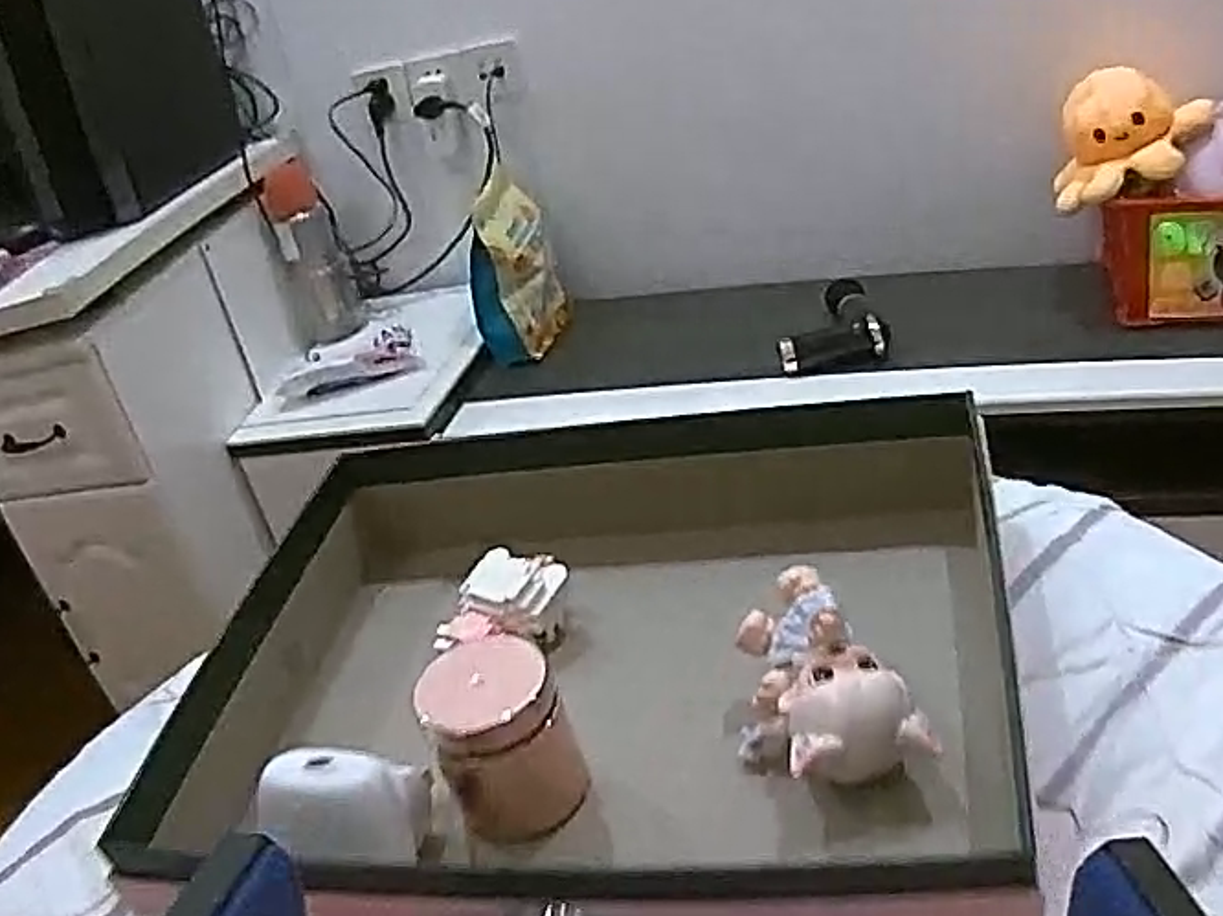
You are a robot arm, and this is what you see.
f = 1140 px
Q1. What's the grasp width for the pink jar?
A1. 41 millimeters, roughly.

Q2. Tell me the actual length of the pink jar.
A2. I'd say 66 millimeters.

